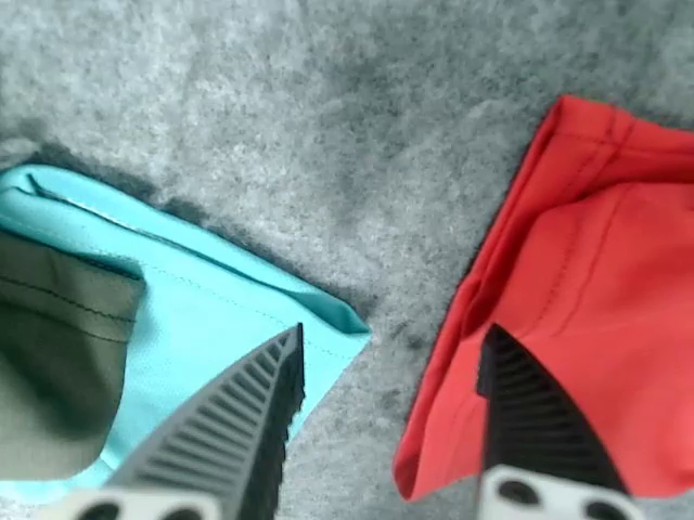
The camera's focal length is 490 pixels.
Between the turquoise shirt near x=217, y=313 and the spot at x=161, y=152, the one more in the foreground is the spot at x=161, y=152.
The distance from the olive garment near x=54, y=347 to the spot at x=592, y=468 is 12.9 cm.
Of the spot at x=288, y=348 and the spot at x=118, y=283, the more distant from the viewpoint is the spot at x=118, y=283.
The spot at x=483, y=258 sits 14.8 cm from the camera.
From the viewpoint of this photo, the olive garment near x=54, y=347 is 13.1 cm away.
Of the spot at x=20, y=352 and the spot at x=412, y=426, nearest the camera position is the spot at x=20, y=352.
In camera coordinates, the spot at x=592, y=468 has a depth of 8.0 cm.
